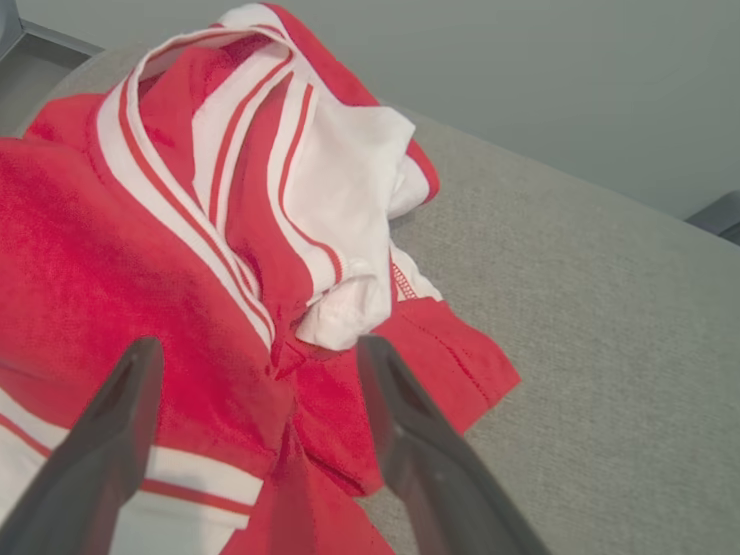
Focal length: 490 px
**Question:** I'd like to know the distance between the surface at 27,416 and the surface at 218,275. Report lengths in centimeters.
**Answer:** 6.6 cm

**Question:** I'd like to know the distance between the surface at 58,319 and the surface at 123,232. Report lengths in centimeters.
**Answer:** 3.0 cm

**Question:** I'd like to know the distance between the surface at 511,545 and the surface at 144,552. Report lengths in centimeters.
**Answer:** 10.7 cm

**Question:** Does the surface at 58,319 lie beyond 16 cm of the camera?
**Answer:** no

